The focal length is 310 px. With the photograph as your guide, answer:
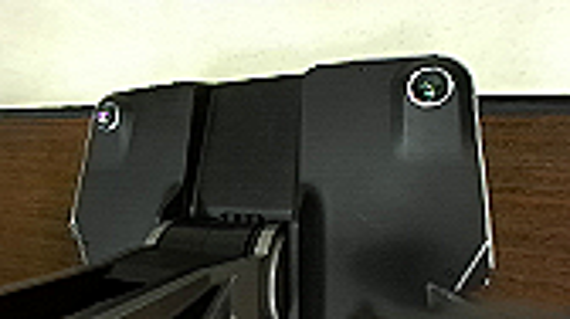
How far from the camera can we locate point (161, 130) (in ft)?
1.74

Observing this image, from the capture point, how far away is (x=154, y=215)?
0.49 m

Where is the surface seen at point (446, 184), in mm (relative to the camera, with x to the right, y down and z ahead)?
(203, 32, 384)

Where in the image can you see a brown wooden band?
(35, 195)

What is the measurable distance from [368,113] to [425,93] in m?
0.08

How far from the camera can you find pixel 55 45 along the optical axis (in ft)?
3.34

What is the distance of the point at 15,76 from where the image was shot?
41.89 inches

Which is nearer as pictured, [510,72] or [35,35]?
[510,72]

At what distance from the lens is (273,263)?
34.6 centimetres

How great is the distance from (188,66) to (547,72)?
0.83 m

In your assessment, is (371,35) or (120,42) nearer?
(371,35)

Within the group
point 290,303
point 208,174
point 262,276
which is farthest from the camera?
point 208,174

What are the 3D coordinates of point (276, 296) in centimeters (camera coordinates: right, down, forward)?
(-0.8, 15.6, 34.8)

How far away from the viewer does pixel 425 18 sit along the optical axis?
69.0 centimetres

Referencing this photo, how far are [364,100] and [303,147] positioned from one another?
10.8 centimetres

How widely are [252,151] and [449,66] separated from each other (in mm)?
306

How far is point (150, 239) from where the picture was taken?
38.9 cm

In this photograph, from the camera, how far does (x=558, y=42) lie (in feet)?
2.00
